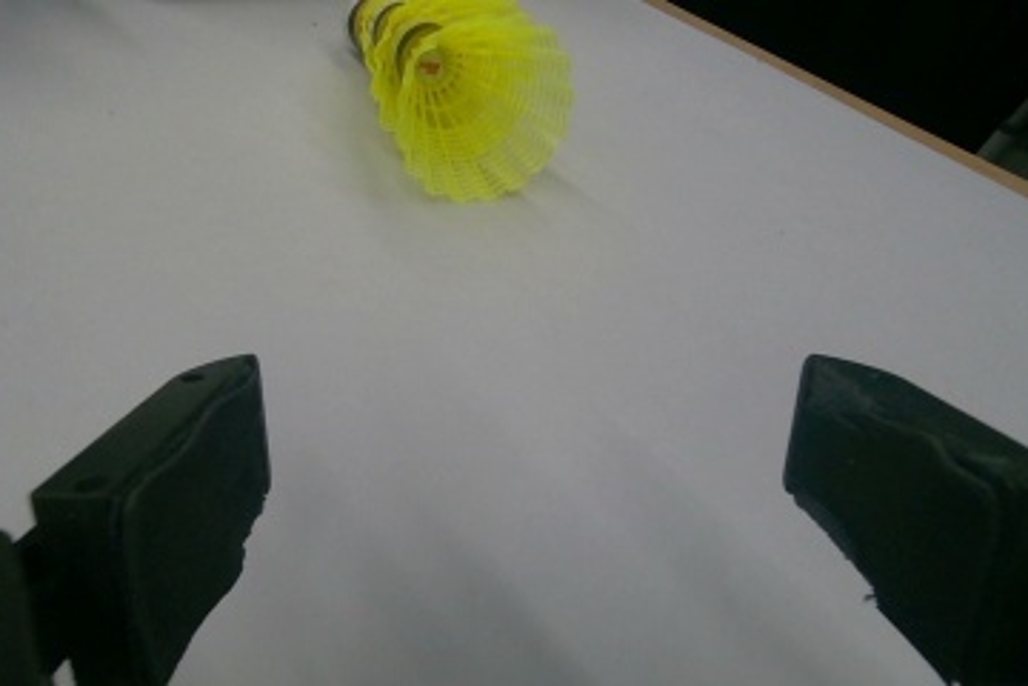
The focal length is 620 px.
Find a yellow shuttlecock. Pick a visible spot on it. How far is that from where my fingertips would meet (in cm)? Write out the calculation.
Where the fingertips would meet: at (524, 379), depth ≈ 11.2 cm
Yellow shuttlecock: at (466, 64), depth ≈ 24.2 cm
Forward = object depth − fingertip depth = 24.2 − 11.2 = 13.0 cm
Right of the fingertips ≈ -1.2 cm
Down from the fingertips ≈ -11.5 cm
Total distance = √(forward² + right² + down²) = √(13.0² + (-1.2)² + (-11.5)²) = 17.4 cm
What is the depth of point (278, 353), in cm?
16.5
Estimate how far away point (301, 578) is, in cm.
12.7
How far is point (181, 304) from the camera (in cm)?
17.0
